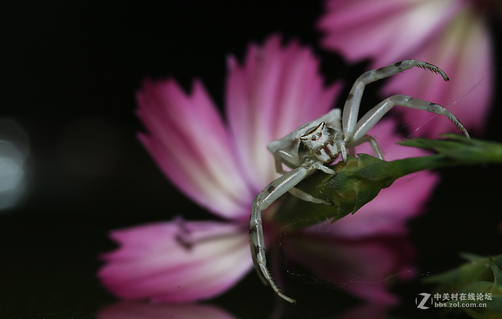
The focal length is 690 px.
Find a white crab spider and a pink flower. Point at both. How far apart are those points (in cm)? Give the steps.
White crab spider: at (328, 148), depth: about 4.6 cm
Pink flower: at (241, 176), depth: about 6.4 cm
Gap in the image plane: about 0.6 cm
Depth gap = 6.4 - 4.6 = 1.8 cm
Total distance = sqrt(gap in the image plane^2 + depth gap^2) = sqrt(0.6^2 + 1.8^2) = 1.9 cm
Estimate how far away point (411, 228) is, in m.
0.063
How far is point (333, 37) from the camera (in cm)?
7.5
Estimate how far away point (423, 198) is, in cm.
6.1
